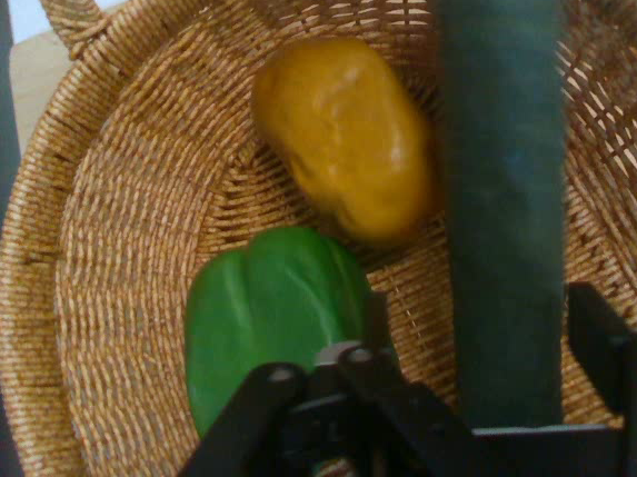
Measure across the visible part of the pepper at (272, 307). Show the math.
Real span ≈ 6.9 cm
Opposite edges: (186, 360), (354, 258)
Apparent span = sqrt((354 - 186)^2 + (360 - 258)^2) = 197 px
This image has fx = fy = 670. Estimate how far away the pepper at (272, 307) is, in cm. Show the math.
Distance from the camera = focal length * real span / apparent span = 670 * 6.9 / 197 = 23.5 cm
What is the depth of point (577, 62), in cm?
24.2
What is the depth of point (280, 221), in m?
0.294
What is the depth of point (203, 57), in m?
0.268
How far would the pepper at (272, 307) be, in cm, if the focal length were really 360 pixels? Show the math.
Distance from the camera = focal length * real span / apparent span = 360 * 6.9 / 197 = 12.6 cm
